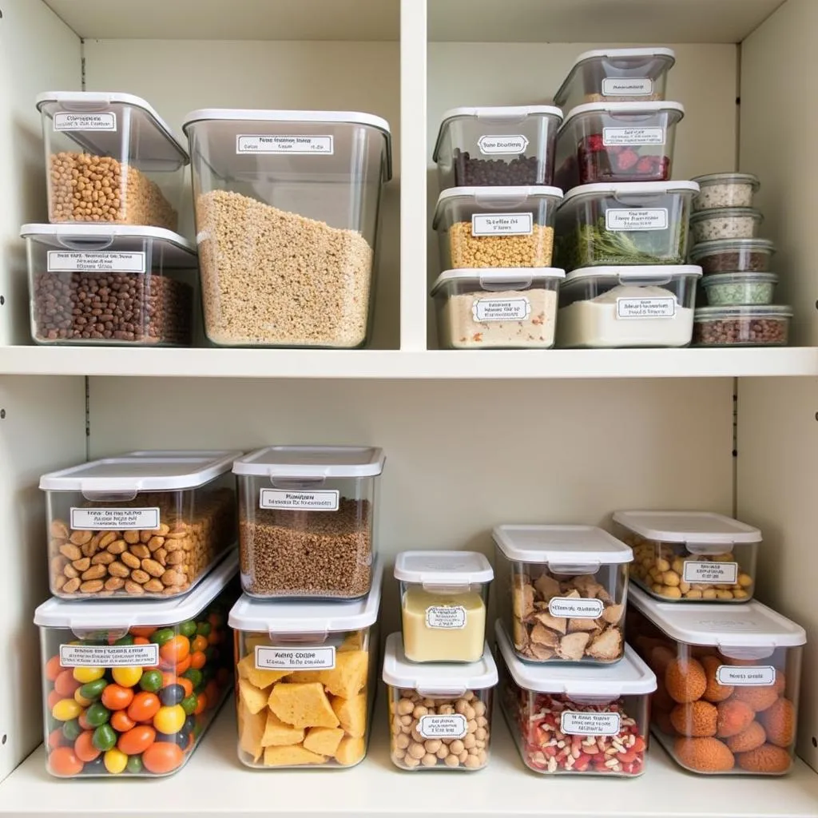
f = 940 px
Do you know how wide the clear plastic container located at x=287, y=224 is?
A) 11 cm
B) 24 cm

B

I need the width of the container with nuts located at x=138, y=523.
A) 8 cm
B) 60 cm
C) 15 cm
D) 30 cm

C

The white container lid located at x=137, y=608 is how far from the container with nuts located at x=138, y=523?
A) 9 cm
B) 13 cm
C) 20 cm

A

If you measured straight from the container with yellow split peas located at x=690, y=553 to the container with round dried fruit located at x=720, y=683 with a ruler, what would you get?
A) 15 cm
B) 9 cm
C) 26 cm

A

